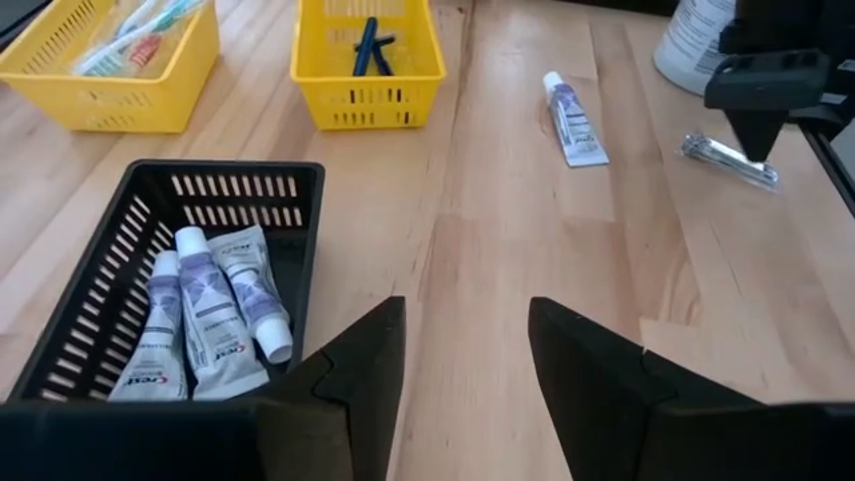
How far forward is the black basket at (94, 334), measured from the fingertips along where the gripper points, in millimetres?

around 84 mm

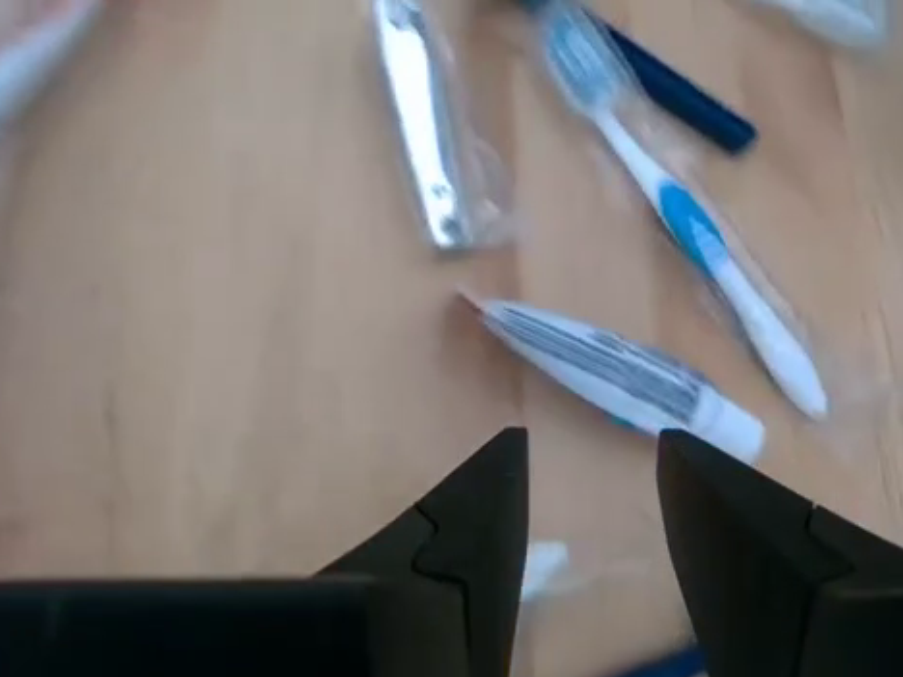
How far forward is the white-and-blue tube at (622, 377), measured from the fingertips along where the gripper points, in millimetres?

around 64 mm

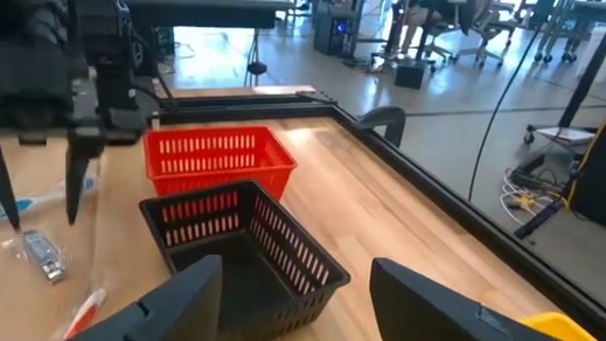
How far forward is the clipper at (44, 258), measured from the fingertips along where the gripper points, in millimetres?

around 198 mm

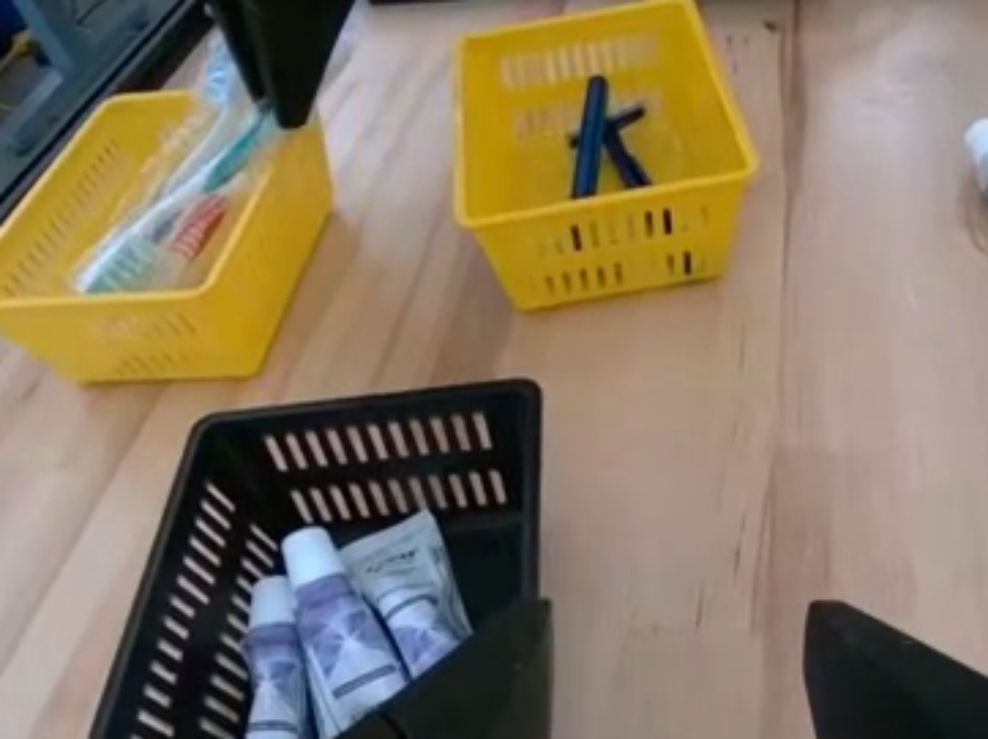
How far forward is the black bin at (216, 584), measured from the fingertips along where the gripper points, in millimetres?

around 147 mm

